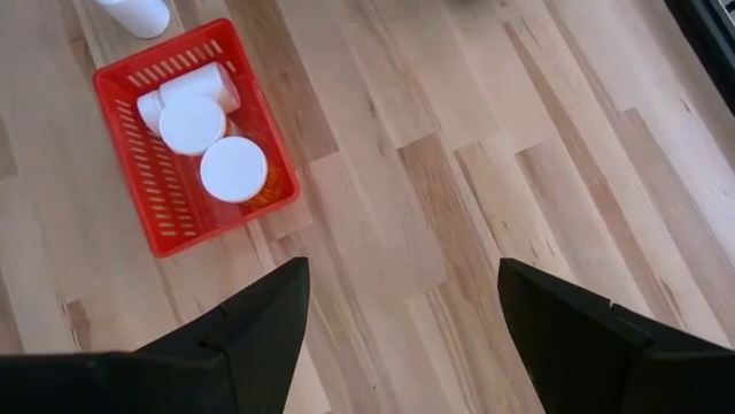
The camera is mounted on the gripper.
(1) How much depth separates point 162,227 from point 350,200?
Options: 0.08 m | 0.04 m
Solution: 0.04 m
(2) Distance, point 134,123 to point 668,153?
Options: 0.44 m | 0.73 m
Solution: 0.44 m
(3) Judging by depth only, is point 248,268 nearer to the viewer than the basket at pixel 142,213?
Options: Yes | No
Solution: No
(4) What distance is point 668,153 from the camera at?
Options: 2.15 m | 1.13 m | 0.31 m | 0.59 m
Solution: 0.31 m
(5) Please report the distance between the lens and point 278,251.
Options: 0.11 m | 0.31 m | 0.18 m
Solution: 0.31 m
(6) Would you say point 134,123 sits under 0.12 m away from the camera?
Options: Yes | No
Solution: No
